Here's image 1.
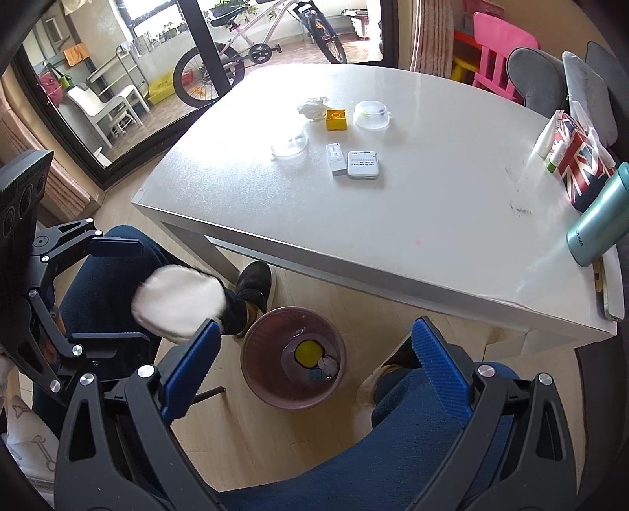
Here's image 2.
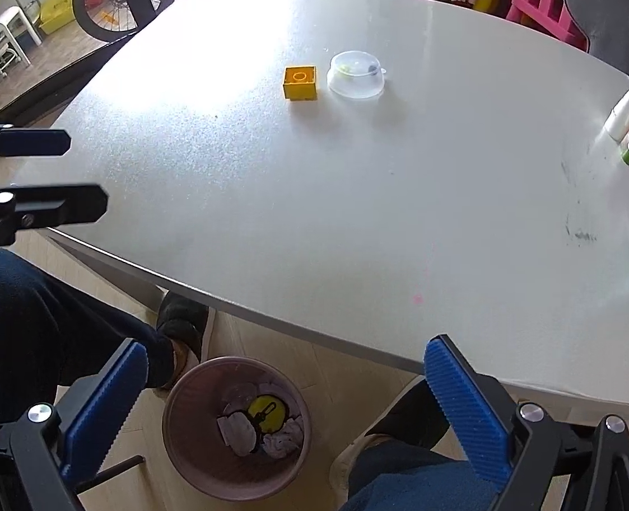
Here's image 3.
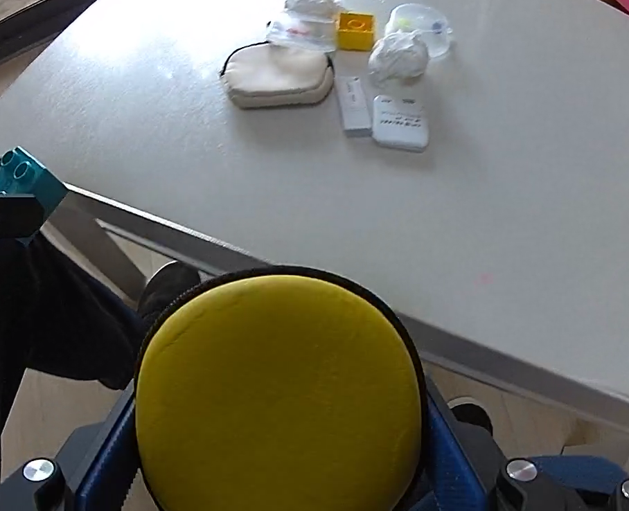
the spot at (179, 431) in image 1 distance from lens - 55.4 centimeters
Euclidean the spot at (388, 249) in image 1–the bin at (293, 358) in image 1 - 47.4 centimeters
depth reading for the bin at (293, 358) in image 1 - 60.1 centimeters
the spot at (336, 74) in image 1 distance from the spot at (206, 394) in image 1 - 88.2 centimeters
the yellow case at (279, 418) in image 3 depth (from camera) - 9.0 centimeters
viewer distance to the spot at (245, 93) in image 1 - 47.7 centimeters
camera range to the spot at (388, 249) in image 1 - 24.2 centimeters
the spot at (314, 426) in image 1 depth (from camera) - 53.5 centimeters
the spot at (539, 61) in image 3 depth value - 34.2 centimeters
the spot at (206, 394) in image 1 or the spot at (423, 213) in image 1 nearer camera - The spot at (423, 213) in image 1
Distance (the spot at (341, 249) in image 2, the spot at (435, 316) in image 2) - 8.3 centimeters
